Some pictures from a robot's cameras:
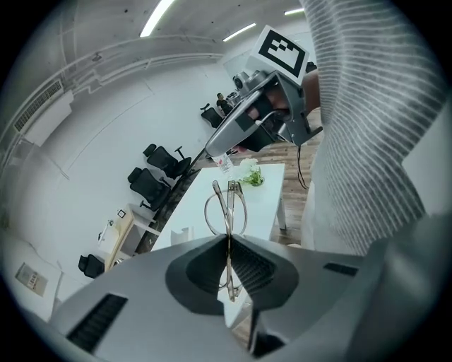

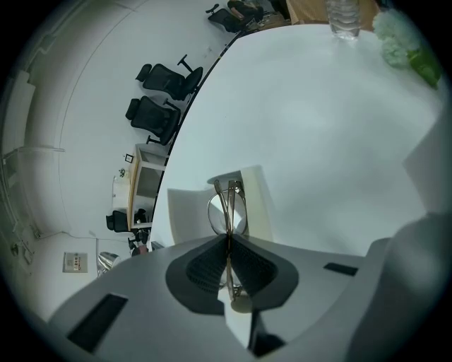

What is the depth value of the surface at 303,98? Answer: ~0.09 m.
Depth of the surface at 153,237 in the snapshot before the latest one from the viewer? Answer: ~1.77 m.
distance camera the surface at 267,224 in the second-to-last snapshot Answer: ~0.34 m.
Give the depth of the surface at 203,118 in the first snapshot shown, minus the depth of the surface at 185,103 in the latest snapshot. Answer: 1.30 m.
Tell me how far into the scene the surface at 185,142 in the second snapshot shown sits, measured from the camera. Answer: ~0.22 m.
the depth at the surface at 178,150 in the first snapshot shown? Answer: ~2.14 m.
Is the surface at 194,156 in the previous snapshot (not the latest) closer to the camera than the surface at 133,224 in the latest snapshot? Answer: No.
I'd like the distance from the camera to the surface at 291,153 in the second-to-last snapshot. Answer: ~1.42 m.
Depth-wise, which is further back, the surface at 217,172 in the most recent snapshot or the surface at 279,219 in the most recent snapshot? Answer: The surface at 217,172 in the most recent snapshot.
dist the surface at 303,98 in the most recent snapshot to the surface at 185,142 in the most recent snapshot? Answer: ~0.23 m.
